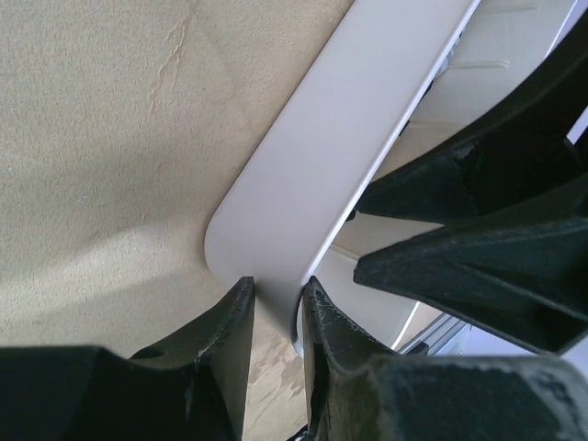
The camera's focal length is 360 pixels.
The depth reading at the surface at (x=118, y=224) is 6.1 inches.
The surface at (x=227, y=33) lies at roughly 6.4 inches from the camera.
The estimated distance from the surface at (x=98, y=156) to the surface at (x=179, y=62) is 2.1 inches.
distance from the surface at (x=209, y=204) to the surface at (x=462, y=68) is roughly 8.3 inches
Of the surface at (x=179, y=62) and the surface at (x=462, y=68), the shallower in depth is the surface at (x=179, y=62).
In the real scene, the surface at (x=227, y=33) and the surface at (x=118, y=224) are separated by 3.9 inches, point to point.
